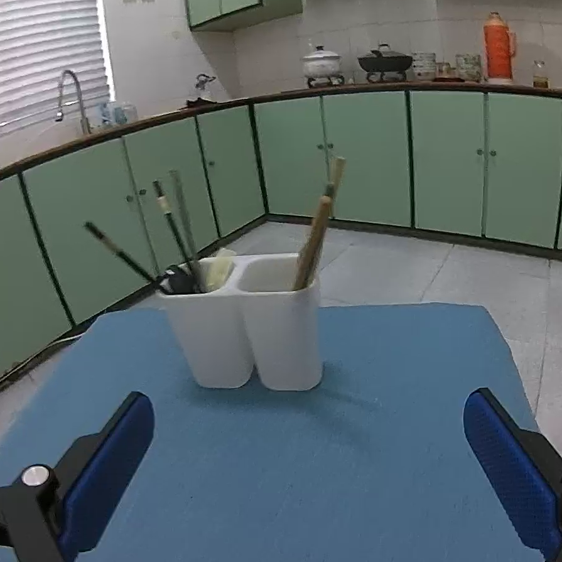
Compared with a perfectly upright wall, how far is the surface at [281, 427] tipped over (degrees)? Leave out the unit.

90

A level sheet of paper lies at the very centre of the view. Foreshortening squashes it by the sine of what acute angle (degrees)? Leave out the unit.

26

